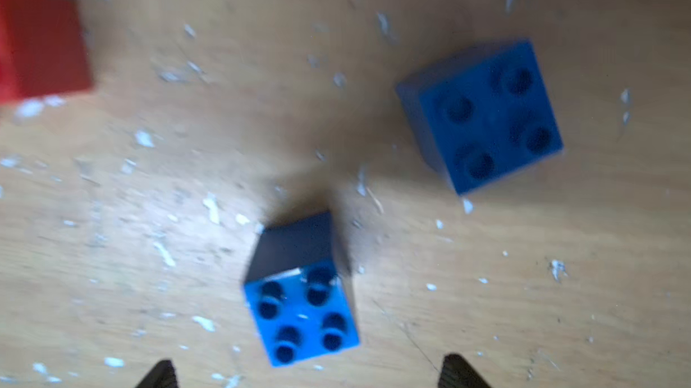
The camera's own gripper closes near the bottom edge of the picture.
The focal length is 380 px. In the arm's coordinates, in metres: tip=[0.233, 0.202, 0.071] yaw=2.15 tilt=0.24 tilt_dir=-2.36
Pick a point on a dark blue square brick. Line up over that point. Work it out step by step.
Dark blue square brick: at (298, 294)
Going straight down, the gripper lands at: (305, 311)
Offset right in the picture ~ -0.002 m
Offset up in the picture ~ 0.006 m
Picture right, in the arm's axes = (cos(yaw), sin(yaw)) = (cos(2.15), sin(2.15)) = (-0.547, 0.837)
Picture up, in the arm's axes = (-sin(yaw), cos(yaw)) = (-0.837, -0.547)
Move = offset right * picture right + offset up * picture up = -0.002 * (-0.547, 0.837) + 0.006 * (-0.837, -0.547) = (-0.004, -0.005) m
New position = tip + move = (0.233, 0.202) + (-0.004, -0.005) = (0.229, 0.197) m
Length of the move = sqrt((-0.004)**2 + (-0.005)**2) = 0.006 m
Lined up before the move (within 0.02 m)? 0.006 < 0.02, so yes
